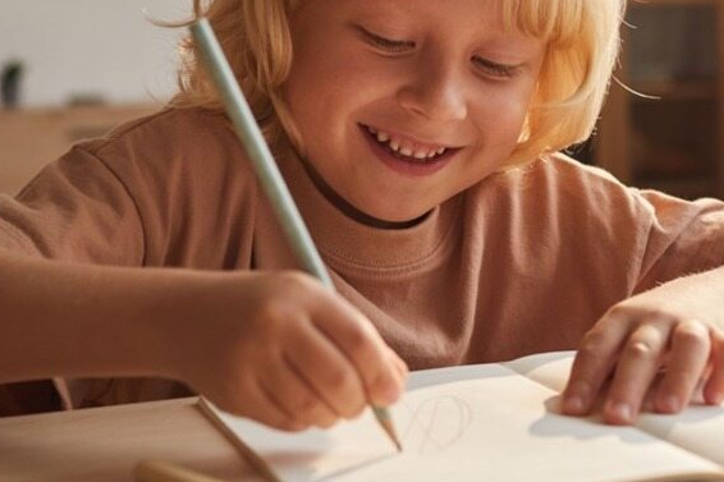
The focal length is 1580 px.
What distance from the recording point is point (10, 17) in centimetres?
418

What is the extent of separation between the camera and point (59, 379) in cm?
98

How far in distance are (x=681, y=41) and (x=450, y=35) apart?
11.3 feet

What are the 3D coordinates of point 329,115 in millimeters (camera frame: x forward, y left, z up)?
(1186, 24, 94)

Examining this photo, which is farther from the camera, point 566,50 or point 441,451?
point 566,50

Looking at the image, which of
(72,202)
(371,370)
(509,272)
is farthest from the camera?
(509,272)

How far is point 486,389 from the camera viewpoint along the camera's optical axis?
33.2 inches

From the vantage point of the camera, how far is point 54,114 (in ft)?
13.0

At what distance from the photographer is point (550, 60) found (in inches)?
50.0

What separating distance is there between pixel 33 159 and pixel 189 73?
9.02ft

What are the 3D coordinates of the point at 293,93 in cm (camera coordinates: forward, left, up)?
(122, 5, 11)

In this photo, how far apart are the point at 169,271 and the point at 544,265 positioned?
57 centimetres

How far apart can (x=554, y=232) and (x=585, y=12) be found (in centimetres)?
20

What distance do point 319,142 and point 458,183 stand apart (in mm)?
120

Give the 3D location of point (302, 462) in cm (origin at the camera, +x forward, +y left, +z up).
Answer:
(70, 3, -10)

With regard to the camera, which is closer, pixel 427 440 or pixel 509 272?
pixel 427 440

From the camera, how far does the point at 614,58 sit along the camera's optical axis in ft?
4.34

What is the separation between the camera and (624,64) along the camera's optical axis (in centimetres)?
442

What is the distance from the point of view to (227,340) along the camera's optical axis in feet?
2.32

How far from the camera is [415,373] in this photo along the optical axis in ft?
2.95

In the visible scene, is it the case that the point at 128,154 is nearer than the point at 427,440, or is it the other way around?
the point at 427,440

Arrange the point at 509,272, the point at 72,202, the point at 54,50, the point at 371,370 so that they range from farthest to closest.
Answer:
1. the point at 54,50
2. the point at 509,272
3. the point at 72,202
4. the point at 371,370

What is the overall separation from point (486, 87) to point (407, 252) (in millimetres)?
161
